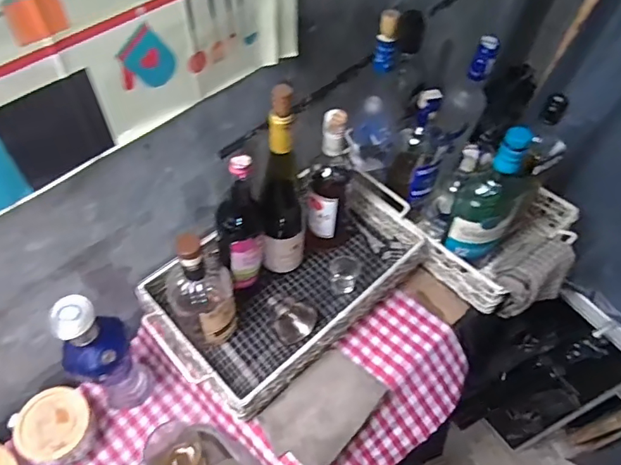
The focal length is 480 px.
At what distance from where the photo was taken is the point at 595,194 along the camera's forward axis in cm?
91.0

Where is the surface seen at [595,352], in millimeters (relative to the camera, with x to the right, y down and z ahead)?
(523, 222, 906)

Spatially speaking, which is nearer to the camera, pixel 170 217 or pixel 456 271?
pixel 170 217

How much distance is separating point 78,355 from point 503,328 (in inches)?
34.90

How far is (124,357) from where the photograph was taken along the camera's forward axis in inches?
24.88

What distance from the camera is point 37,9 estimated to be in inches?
16.18

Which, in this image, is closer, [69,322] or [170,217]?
[69,322]

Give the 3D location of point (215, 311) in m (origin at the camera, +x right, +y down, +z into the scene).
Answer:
(-0.137, 0.114, 0.686)

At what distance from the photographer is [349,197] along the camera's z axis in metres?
0.87

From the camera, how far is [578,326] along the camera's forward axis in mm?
974

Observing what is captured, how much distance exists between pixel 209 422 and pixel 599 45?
873mm

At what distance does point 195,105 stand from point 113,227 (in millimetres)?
194

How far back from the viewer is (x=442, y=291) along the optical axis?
831 millimetres

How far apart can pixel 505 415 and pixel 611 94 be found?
2.495 ft

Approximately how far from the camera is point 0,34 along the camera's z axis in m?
0.41

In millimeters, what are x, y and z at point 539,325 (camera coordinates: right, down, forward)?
(455, 186, 980)

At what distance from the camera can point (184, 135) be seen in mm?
626

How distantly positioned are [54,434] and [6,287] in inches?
9.03

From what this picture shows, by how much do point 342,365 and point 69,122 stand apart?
1.642ft

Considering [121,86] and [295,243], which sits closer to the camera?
[121,86]

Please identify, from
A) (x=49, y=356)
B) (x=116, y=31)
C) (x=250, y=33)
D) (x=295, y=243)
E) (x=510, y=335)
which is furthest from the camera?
(x=510, y=335)

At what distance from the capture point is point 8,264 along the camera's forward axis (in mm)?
546

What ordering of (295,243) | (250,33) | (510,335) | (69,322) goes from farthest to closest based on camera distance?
(510,335) > (295,243) > (250,33) > (69,322)
